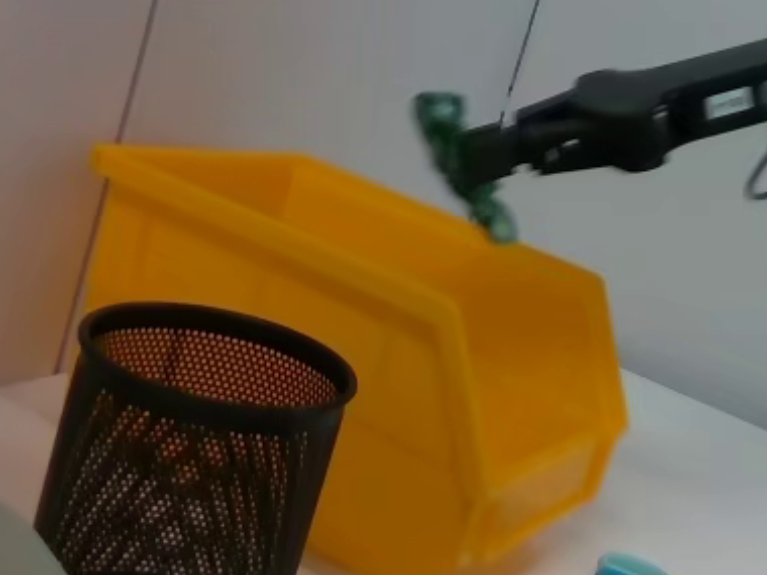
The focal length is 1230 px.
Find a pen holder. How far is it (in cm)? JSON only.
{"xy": [198, 430], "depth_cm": 33.5}
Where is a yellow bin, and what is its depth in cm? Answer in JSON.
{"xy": [434, 333], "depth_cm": 45.0}
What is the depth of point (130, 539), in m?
0.345
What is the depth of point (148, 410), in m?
0.334
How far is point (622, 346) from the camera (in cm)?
92.5
